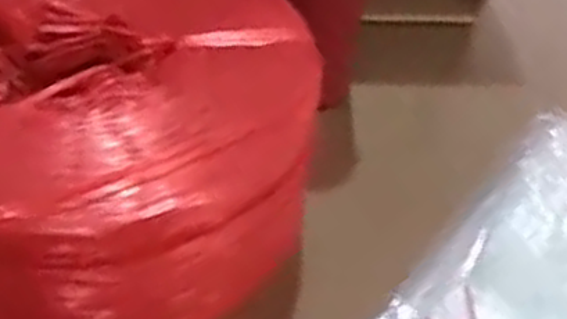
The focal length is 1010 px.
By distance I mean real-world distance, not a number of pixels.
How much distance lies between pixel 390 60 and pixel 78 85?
1.094ft

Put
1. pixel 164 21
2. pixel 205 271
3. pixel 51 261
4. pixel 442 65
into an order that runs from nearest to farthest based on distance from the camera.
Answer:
1. pixel 51 261
2. pixel 205 271
3. pixel 164 21
4. pixel 442 65

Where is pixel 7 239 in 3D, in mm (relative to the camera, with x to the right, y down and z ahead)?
(-133, 38, 486)

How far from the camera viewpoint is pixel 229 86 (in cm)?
55.3

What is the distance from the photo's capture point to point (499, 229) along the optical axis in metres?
0.60

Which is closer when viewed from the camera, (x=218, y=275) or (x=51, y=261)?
(x=51, y=261)

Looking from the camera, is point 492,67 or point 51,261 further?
point 492,67

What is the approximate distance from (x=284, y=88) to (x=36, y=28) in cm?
15.2

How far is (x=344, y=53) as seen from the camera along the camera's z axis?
0.74m

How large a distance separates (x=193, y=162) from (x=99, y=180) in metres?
0.05

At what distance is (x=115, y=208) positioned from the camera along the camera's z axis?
0.49m

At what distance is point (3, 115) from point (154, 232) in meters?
0.11

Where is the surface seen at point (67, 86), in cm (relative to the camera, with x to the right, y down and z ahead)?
(-12.0, -4.0, 55.4)

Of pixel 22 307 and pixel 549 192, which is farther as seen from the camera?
pixel 549 192

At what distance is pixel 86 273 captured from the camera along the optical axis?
0.51 meters

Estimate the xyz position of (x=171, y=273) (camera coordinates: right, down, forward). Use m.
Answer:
(-0.059, 0.060, 0.530)

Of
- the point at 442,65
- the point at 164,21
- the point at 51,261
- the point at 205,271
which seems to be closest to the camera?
the point at 51,261

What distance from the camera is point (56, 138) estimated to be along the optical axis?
1.726 ft

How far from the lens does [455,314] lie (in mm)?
561

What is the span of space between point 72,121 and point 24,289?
91 mm

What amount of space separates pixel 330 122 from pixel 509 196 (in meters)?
0.15

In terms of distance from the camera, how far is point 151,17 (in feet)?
2.01

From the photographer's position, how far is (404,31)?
0.81 metres
